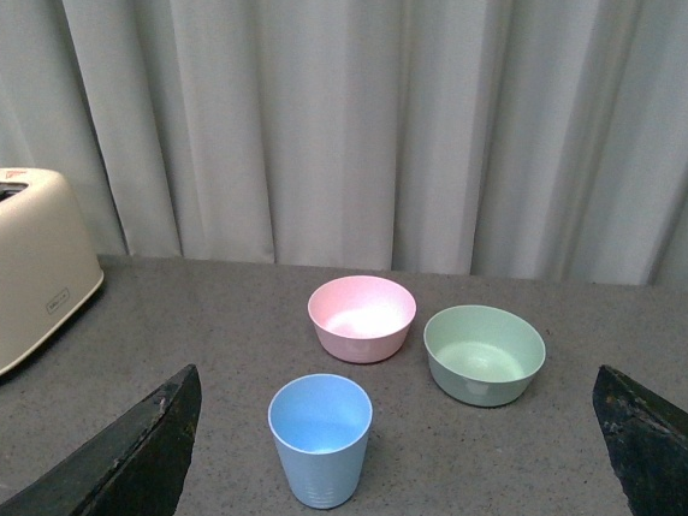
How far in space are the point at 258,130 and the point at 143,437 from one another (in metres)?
0.575

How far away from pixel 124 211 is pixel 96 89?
0.570 ft

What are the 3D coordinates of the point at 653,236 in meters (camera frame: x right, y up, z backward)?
(0.415, 0.029, -0.633)

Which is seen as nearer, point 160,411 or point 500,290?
point 160,411

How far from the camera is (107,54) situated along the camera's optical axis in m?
0.552

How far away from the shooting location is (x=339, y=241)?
2.222 feet

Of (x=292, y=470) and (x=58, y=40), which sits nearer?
(x=292, y=470)

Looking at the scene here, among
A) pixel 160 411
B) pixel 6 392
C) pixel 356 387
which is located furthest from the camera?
pixel 6 392

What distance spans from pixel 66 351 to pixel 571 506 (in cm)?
52.9

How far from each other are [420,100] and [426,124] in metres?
0.030

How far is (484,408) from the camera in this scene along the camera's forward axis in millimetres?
458

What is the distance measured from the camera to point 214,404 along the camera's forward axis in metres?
0.465

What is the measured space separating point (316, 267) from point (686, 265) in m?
0.525

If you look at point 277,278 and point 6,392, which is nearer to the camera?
point 6,392

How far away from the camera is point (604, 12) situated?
1.689 ft

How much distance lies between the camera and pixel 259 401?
46.9 cm

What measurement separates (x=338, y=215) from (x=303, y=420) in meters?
0.326

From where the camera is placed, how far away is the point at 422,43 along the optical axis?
0.562 metres

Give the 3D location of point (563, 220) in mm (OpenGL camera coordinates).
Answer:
(303, 51, -658)

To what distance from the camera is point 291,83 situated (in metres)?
0.582

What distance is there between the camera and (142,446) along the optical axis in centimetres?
7.5

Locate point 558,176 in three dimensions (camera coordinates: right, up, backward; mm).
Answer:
(272, 104, -604)

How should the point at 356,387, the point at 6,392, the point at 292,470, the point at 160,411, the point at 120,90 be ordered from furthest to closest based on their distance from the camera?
1. the point at 120,90
2. the point at 6,392
3. the point at 356,387
4. the point at 292,470
5. the point at 160,411
